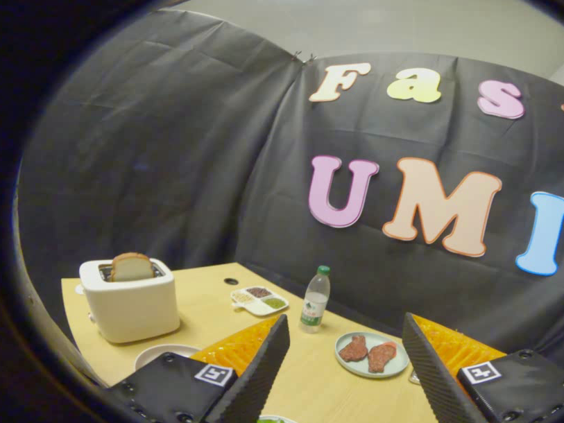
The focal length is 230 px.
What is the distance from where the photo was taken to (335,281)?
778mm

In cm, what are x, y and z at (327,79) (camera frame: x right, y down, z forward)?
(14.8, -71.1, 88.2)

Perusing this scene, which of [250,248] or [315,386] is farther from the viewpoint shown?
[250,248]

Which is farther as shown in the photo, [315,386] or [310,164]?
[310,164]

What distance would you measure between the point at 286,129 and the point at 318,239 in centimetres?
60.6

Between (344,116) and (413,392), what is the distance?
1.03 m

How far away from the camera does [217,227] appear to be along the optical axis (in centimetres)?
106.4

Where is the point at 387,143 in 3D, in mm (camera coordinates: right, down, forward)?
(332, -268, 667)

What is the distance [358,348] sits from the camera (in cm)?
46.0

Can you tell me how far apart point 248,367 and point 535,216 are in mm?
739

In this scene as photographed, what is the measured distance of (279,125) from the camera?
1055 millimetres

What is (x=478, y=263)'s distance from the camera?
17.44 inches

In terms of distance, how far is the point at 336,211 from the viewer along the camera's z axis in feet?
2.58

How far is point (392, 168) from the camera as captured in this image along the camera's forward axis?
0.65 m

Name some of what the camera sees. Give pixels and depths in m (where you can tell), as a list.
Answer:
- cream toaster [130,308]
- bread slice [132,267]
- divided condiment dish [259,300]: 0.680 m
- pale wooden table [325,395]: 0.303 m

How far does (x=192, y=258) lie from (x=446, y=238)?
41.53 inches

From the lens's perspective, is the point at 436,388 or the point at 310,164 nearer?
the point at 436,388

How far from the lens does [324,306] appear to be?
0.55 meters
